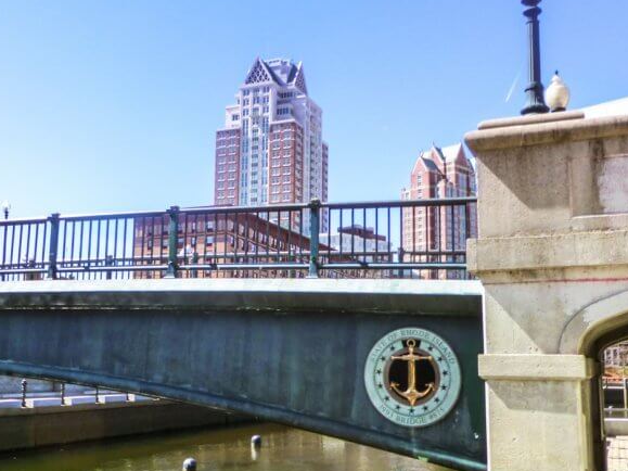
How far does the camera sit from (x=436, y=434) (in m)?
7.60

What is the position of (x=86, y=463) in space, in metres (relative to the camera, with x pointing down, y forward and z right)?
(7.67, 23.35, -7.65)

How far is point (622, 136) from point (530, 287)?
5.26 feet

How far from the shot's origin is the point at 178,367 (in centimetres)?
900

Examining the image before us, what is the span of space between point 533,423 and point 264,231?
192 inches

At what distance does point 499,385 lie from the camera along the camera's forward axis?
6.65 metres

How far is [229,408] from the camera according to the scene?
8.57m

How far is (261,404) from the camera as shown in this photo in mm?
8516

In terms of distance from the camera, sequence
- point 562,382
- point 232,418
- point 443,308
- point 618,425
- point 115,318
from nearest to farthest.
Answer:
point 562,382 < point 443,308 < point 115,318 < point 618,425 < point 232,418

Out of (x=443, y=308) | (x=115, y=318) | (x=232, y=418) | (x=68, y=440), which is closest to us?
(x=443, y=308)

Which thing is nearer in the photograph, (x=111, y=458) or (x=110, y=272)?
(x=110, y=272)

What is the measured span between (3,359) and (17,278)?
1.35 metres

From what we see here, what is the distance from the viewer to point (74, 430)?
27.5 meters

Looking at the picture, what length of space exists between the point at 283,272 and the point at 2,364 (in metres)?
4.94

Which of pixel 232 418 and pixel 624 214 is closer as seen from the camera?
pixel 624 214

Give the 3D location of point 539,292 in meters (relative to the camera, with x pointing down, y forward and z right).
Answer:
(0.53, 6.70, 2.11)

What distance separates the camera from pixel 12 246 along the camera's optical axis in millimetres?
10392

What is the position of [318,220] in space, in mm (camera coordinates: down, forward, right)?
(-171, 8384, 49)

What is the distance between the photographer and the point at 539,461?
6.46 meters

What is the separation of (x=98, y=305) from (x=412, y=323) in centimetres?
431

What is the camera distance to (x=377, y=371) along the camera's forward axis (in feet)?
26.0

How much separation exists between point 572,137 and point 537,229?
915 millimetres

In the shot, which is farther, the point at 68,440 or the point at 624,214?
the point at 68,440
